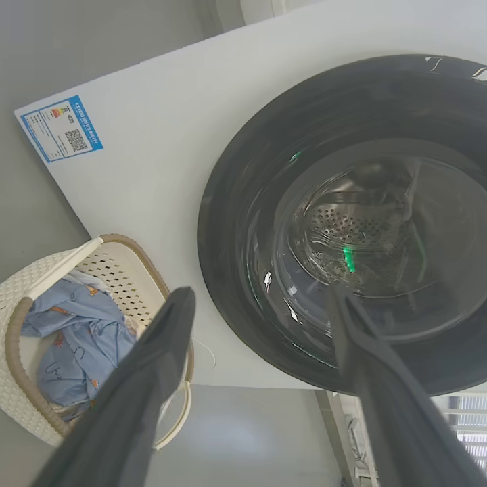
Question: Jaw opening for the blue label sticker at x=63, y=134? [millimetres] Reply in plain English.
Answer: The true width of the blue label sticker at x=63, y=134 is 66 millimetres.

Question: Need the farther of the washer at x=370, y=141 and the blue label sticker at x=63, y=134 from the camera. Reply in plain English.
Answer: Out of the washer at x=370, y=141 and the blue label sticker at x=63, y=134, the one further from the camera is the blue label sticker.

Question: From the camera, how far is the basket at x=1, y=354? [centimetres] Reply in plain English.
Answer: The basket at x=1, y=354 lies at roughly 29.8 centimetres from the camera.

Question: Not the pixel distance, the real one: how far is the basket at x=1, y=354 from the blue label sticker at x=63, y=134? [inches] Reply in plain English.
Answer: Taking depth into account, the basket at x=1, y=354 and the blue label sticker at x=63, y=134 are 10.5 inches apart.

